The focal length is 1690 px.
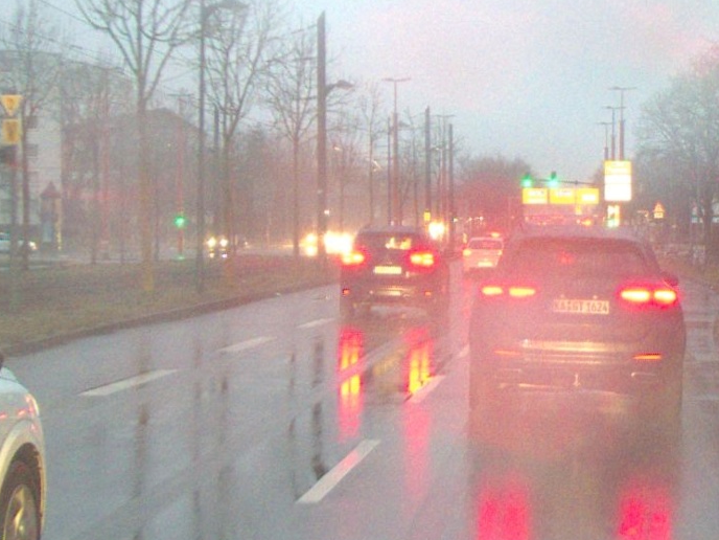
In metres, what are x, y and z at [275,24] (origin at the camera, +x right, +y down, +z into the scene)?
(-2.03, -5.68, 41.43)

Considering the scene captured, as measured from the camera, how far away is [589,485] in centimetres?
1351

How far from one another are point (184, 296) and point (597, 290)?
72.9 feet

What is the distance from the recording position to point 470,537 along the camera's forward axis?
13.6 metres

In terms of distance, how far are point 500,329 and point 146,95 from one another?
1629 centimetres

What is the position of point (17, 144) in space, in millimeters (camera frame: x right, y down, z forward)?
(-5602, -1965, 28680)

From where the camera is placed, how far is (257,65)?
41.5 meters

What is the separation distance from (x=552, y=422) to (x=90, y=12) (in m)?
17.1

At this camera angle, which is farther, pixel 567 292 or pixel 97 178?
pixel 97 178

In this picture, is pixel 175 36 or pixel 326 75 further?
pixel 326 75

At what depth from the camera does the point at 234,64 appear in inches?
1628

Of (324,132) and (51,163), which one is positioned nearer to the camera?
(51,163)

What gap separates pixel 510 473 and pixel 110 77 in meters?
16.8

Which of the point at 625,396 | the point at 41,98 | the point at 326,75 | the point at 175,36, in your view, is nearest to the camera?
the point at 625,396

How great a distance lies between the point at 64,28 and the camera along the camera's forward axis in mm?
28651

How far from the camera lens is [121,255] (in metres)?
29.0

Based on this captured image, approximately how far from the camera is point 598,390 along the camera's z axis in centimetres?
1351

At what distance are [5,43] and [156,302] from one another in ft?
16.2

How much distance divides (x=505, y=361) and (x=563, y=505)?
1.20m

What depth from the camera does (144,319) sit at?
29.2 metres

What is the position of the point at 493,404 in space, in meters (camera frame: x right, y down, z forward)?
(1.08, 1.03, 13.54)

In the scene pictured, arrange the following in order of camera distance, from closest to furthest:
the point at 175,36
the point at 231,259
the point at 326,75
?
the point at 175,36, the point at 231,259, the point at 326,75

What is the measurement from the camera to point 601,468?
13493mm
